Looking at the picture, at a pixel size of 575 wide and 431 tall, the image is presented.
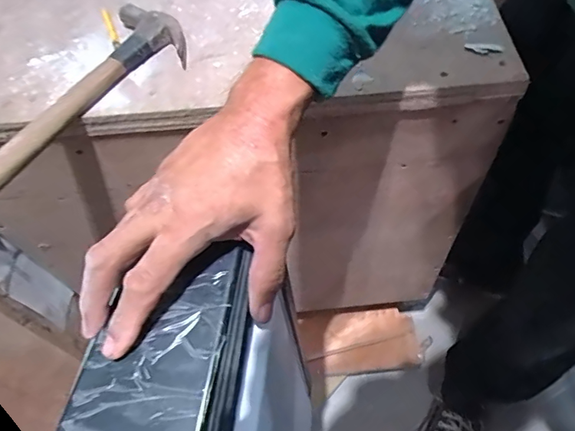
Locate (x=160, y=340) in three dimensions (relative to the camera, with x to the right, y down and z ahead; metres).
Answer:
(-0.078, 0.078, 0.297)

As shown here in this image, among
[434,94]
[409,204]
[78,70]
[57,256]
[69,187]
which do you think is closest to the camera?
[434,94]

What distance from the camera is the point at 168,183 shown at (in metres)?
0.31

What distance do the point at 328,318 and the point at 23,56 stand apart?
2.503 ft

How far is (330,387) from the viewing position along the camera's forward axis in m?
1.01

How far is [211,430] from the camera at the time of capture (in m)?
0.28

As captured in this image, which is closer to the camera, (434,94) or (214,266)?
(214,266)

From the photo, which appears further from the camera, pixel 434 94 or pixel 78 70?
pixel 78 70

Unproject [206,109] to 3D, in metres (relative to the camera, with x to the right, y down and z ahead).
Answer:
(-0.081, -0.107, 0.475)

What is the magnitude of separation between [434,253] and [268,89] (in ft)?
1.83

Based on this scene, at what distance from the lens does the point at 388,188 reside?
0.62 meters

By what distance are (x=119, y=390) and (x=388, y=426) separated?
0.84 meters

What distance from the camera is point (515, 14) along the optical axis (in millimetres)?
541

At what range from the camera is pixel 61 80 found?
1.666ft

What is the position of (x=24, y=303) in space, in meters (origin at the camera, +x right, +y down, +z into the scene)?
(-0.393, 0.133, 0.730)

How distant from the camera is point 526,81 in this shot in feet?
1.50

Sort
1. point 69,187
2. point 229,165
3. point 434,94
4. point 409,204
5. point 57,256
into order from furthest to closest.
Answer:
point 57,256 > point 409,204 > point 69,187 > point 434,94 > point 229,165

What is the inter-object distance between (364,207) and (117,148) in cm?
33.2

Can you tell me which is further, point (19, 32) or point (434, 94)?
point (19, 32)

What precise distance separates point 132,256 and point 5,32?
41.9 centimetres

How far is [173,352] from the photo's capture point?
11.49 inches

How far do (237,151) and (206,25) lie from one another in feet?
0.94

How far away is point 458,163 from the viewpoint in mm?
569
